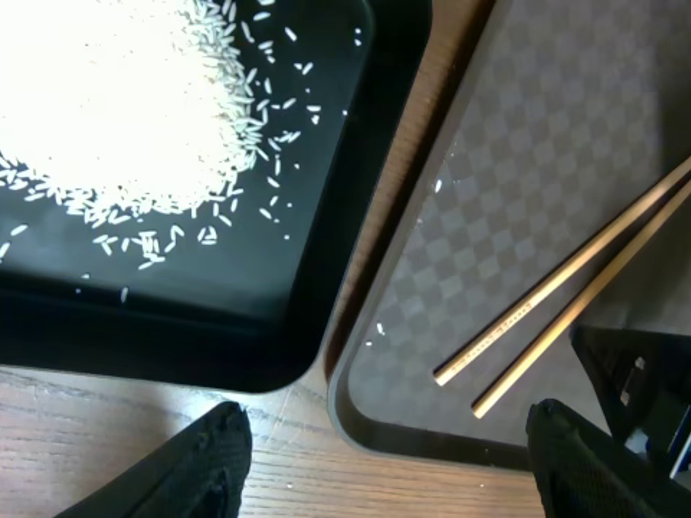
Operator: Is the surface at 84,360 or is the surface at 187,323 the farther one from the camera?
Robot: surface at 187,323
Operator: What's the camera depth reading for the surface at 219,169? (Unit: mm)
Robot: 212
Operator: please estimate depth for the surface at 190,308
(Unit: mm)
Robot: 231
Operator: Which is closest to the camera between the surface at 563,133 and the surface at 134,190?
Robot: surface at 134,190
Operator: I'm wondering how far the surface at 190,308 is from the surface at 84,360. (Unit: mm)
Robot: 51
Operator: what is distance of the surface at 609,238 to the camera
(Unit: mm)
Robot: 278
